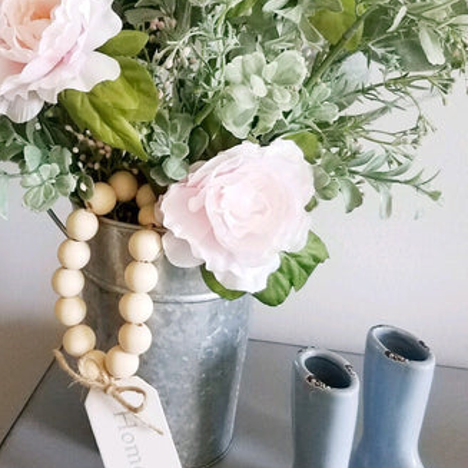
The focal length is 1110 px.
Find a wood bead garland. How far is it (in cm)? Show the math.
Location: (132, 276)
Endpoints: (99, 379), (118, 172)
Apparent span = √((118 - 99)² + (379 - 172)²) = 208 px
Physical span ≈ 10.9 cm
Depth = focal length × physical span / apparent span = 1110 × 10.9 / 208 = 58.2 cm
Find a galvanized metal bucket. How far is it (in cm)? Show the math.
Location: (176, 345)
Endpoints: (108, 219), (231, 440)
Apparent span = √((231 - 108)² + (440 - 219)²) = 253 px
Physical span ≈ 14.0 cm
Depth = focal length × physical span / apparent span = 1110 × 14.0 / 253 = 61.4 cm
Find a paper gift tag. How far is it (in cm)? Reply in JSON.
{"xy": [133, 441], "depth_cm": 60.5}
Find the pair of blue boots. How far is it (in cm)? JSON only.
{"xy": [372, 452], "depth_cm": 63.1}
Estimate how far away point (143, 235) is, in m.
0.57
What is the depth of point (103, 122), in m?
0.53
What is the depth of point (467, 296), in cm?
75.2
